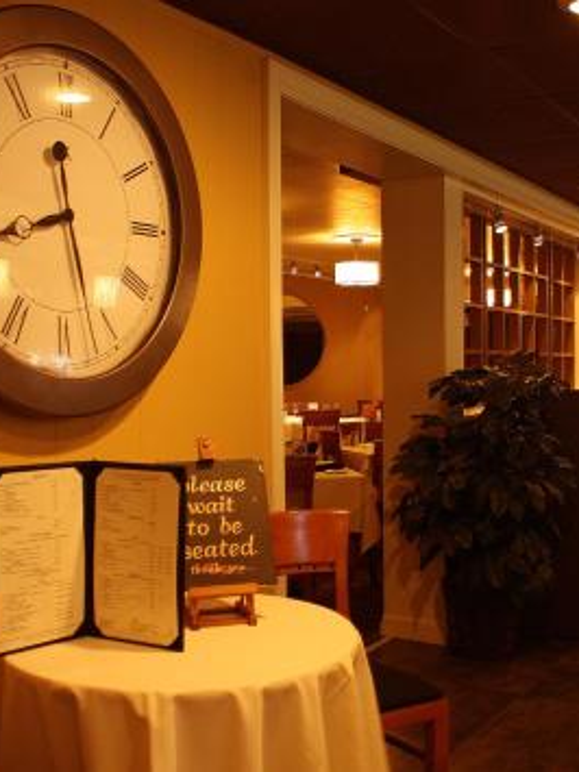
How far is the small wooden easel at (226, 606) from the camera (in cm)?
207.6
